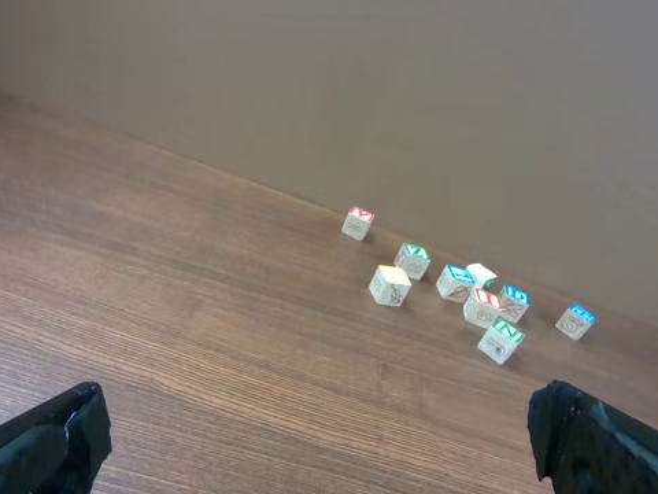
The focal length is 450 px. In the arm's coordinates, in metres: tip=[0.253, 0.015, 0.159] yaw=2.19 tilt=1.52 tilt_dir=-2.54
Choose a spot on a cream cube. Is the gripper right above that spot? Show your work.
Cream cube: at (483, 308)
Spot straight below the gripper: below the picture
Gap right in the picture ≈ 0.235 m
Gap up in the picture ≈ 0.326 m
Picture right, in the arm's axes = (cos(yaw), sin(yaw)) = (cos(2.19), sin(2.19)) = (-0.580, 0.814)
Picture up, in the arm's axes = (-sin(yaw), cos(yaw)) = (-0.814, -0.580)
Move = gap right * picture right + gap up * picture up = 0.235 * (-0.580, 0.814) + 0.326 * (-0.814, -0.580) = (-0.402, 0.002) m
Target = tip + move = (0.253, 0.015) + (-0.402, 0.002) = (-0.149, 0.017) m
Length of the move = sqrt((-0.402)^2 + 0.002^2) = 0.402 m
Lined up (within 0.02 m)? 0.402 >= 0.02, so no
